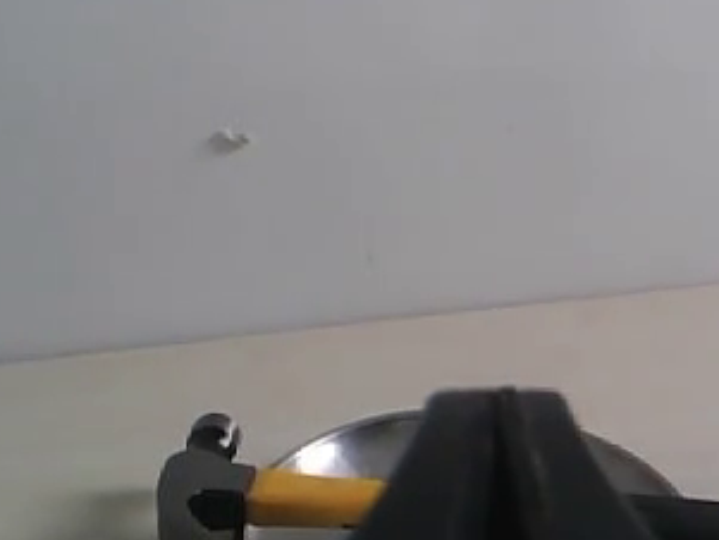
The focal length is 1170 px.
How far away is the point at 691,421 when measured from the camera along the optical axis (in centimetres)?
63.9

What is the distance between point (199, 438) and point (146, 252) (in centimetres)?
17.8

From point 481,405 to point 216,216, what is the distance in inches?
23.42

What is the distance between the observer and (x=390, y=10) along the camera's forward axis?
67.6cm

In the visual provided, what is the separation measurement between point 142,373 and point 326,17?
0.225m

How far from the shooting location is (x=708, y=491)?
0.575 meters

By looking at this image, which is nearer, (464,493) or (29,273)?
(464,493)

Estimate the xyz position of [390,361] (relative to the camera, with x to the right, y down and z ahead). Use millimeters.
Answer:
(19, 54, 704)

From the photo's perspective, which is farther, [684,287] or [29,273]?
[684,287]

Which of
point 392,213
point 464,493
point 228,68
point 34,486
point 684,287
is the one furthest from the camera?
point 684,287

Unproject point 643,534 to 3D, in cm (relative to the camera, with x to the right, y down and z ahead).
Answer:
(2.2, 2.0, 8.9)

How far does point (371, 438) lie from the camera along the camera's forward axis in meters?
0.592

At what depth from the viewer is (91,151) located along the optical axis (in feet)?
2.170

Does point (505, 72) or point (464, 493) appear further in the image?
point (505, 72)

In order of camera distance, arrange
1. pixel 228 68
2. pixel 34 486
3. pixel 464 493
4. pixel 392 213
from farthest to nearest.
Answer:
pixel 392 213 > pixel 228 68 > pixel 34 486 > pixel 464 493

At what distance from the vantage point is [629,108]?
0.751 metres

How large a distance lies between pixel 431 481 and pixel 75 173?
23.38 inches

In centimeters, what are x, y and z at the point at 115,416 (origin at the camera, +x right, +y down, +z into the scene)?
(-12.4, 7.5, 63.9)

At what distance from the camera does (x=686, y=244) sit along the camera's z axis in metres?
0.810

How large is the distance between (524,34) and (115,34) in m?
0.240

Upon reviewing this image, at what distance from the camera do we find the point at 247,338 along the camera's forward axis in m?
0.732

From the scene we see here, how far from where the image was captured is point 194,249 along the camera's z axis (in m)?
0.703

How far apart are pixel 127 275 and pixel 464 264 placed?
209 millimetres
